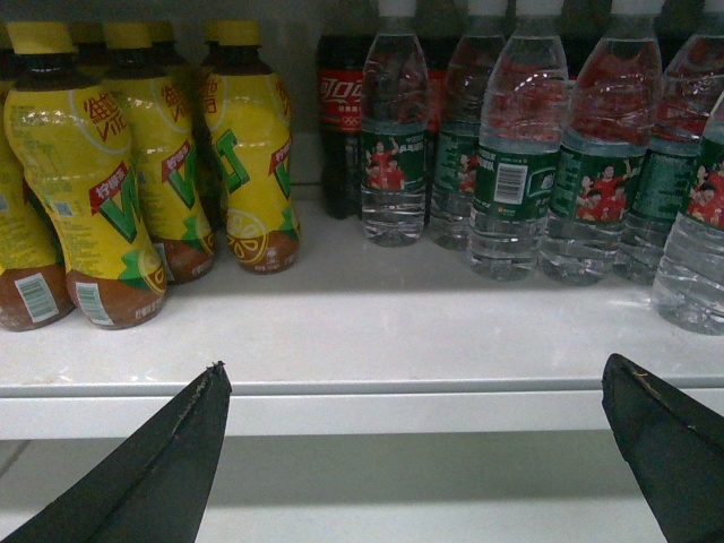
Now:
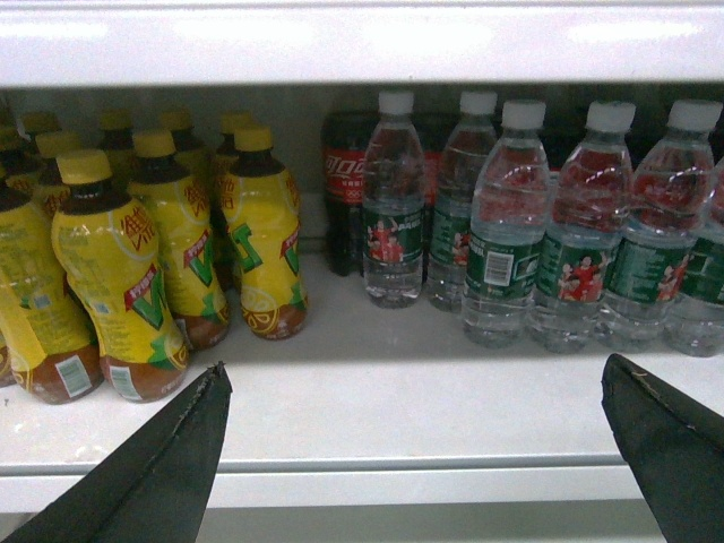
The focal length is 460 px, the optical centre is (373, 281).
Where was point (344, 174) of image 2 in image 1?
[341, 98]
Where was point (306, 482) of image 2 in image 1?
[295, 407]
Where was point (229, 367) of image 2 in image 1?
[213, 297]
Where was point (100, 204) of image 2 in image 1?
[59, 83]
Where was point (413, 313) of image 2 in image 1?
[415, 251]
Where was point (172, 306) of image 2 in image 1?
[150, 226]
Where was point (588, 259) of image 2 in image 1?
[611, 169]
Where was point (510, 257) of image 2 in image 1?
[524, 168]
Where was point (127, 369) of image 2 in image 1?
[95, 285]
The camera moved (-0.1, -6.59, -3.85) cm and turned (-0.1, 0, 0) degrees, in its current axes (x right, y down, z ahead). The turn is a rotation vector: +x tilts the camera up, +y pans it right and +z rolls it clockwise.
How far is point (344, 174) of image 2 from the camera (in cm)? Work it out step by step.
Same point in image 1: (341, 98)
Lens distortion: small
Without the rotation = (341, 98) rotated by (0.1, 0, 0) degrees = (341, 97)
Disparity in y = 97 - 174 = -77 px
Pixels from centre = 97 - 281 = -184 px
Depth = (focal length * move down - pixels from centre * move ahead) / disparity = (460 * (-6.59) - (-184) * (-3.85)) / (-77) = (-3031.4 - 708.4) / (-77) = -3739.8 / (-77) = 48.6 cm
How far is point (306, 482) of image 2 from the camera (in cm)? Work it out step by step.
Same point in image 1: (295, 407)
Lens distortion: small
Without the rotation = (295, 407) rotated by (0.1, 0, 0) degrees = (295, 406)
Disparity in y = 406 - 482 = -76 px
Pixels from centre = 406 - 281 = 125 px
Depth = (focal length * move down - pixels from centre * move ahead) / disparity = (460 * (-6.59) - 125 * (-3.85)) / (-76) = (-3031.4 - (-481.25)) / (-76) = -2550.15 / (-76) = 33.6 cm
